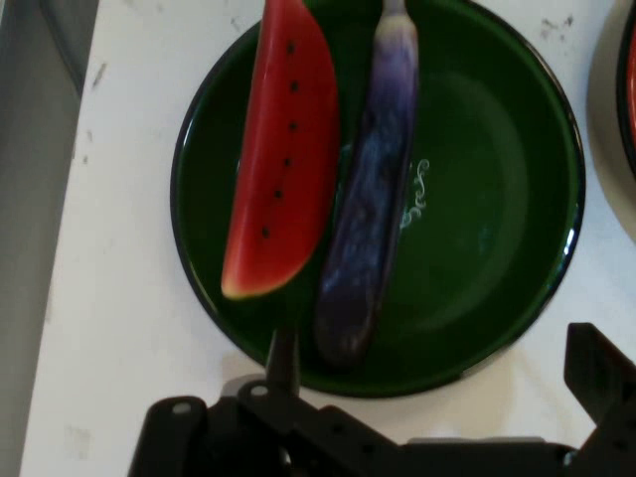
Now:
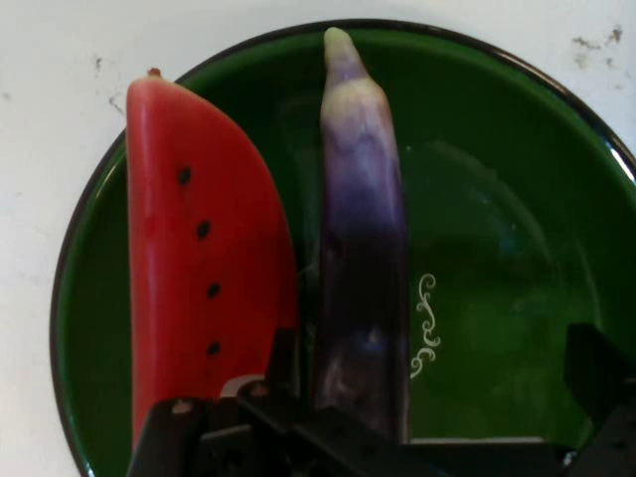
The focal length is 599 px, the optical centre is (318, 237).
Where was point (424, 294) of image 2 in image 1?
[420, 173]
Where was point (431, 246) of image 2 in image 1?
[430, 142]
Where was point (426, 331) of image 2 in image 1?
[418, 197]
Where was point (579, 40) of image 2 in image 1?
[546, 21]
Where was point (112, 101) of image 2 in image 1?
[233, 21]
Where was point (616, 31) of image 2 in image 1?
[569, 19]
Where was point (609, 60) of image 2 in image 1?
[562, 36]
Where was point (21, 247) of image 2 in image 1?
[152, 112]
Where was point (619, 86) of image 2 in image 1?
[566, 54]
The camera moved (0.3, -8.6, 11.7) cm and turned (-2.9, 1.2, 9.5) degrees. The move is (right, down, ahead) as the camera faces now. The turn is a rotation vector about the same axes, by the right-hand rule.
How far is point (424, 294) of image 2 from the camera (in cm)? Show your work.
In image 1: (420, 173)
Lens distortion: small
Corrected for the turn = (420, 173) rotated by (2.9, -1.2, -9.5) degrees = (393, 127)
Parallax in y = 127 - 294 = -167 px
Pixels from centre = 127 - 237 = -110 px
Depth = (focal length * move down - pixels from centre * move ahead) / parallax = (599 * (-8.6) - (-110) * 11.7) / (-167) = (-5151.4 - (-1287)) / (-167) = -3864.4 / (-167) = 23.1 cm
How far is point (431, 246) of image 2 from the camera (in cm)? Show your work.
In image 1: (430, 142)
Lens distortion: small
Corrected for the turn = (430, 142) rotated by (2.9, -1.2, -9.5) degrees = (398, 95)
Parallax in y = 95 - 246 = -151 px
Pixels from centre = 95 - 237 = -142 px
Depth = (focal length * move down - pixels from centre * move ahead) / parallax = (599 * (-8.6) - (-142) * 11.7) / (-151) = (-5151.4 - (-1661.4)) / (-151) = -3490 / (-151) = 23.1 cm
